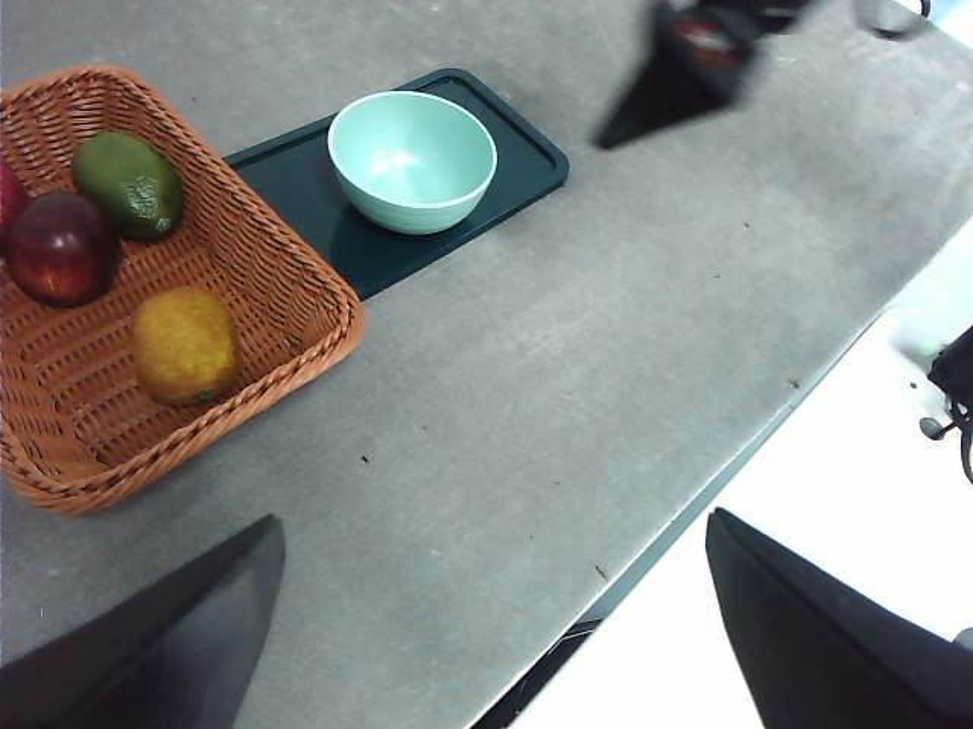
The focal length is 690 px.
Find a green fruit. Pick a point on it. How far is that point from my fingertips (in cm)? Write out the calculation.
Where the fingertips would meet: at (503, 530), depth ≈ 12.3 cm
Green fruit: at (128, 183), depth ≈ 43.0 cm
Ahead = object depth − fingertip depth = 43.0 − 12.3 = 30.7 cm
Right of the fingertips ≈ -23.0 cm
Down from the fingertips ≈ -14.3 cm
Distance = √(ahead² + right² + down²) = √(30.7² + (-23.0)² + (-14.3)²) = 40.9 cm
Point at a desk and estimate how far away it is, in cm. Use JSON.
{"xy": [578, 395], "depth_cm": 47.8}
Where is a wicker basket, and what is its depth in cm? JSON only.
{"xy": [288, 287], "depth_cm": 43.3}
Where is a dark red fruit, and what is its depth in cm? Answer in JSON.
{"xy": [61, 249], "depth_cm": 39.6}
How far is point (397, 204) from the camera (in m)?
0.474
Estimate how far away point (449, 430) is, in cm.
44.6
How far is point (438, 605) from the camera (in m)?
0.387
